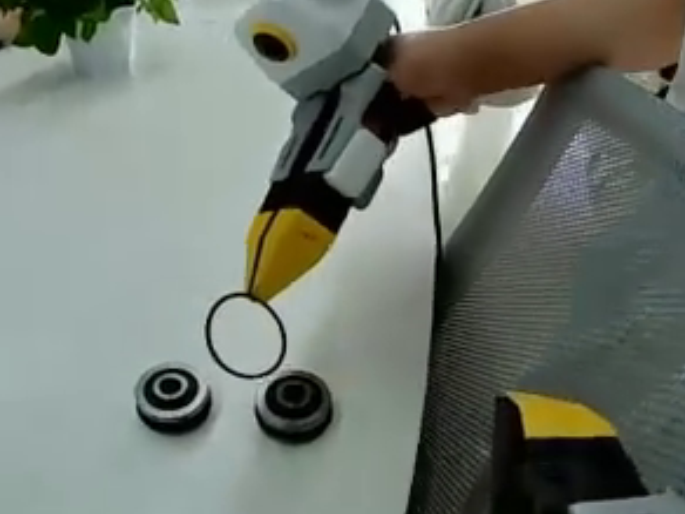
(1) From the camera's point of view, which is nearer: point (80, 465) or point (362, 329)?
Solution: point (80, 465)
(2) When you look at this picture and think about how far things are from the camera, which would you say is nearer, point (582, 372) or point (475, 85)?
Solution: point (582, 372)
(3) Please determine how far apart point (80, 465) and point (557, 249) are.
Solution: ~11.8 in
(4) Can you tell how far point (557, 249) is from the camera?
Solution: ~11.2 in
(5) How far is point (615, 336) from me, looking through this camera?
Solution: ~8.2 in
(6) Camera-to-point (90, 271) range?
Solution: ~14.4 in
